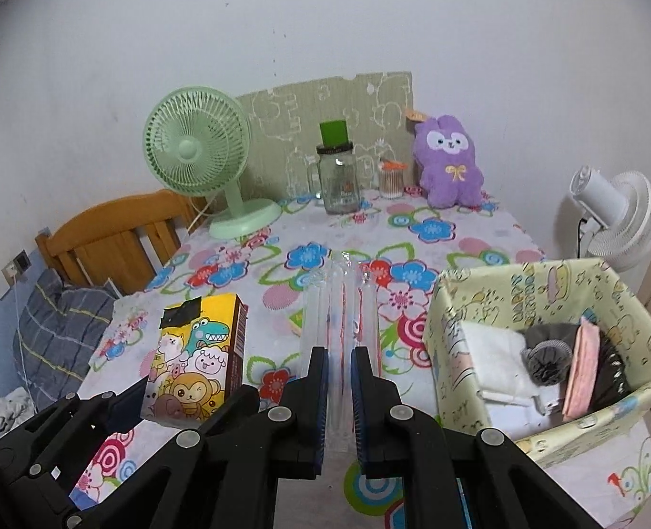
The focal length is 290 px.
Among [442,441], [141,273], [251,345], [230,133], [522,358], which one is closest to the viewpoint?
[442,441]

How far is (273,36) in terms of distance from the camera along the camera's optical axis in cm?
51.8

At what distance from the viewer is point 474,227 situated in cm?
48.1

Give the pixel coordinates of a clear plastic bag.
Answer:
(340,307)

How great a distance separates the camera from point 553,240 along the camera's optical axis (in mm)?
716

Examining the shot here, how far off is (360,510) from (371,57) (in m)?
0.756

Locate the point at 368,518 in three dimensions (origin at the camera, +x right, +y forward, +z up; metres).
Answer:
(0.030, 0.158, -0.190)

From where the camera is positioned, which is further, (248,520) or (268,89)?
(268,89)

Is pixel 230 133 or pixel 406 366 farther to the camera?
pixel 230 133

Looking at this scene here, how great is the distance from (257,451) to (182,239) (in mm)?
896

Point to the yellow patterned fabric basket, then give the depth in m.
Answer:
[549, 283], 0.219 m

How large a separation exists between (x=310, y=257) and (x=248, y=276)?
107 mm

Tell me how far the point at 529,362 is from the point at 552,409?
5.2 centimetres

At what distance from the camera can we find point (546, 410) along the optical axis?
179mm

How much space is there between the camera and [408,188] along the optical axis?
2.220 ft

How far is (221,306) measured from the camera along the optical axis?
0.157m

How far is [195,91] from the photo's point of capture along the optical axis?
41.1cm

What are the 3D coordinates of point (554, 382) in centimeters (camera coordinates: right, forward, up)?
(19.5, 17.8, -9.8)

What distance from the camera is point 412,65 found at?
1.746ft
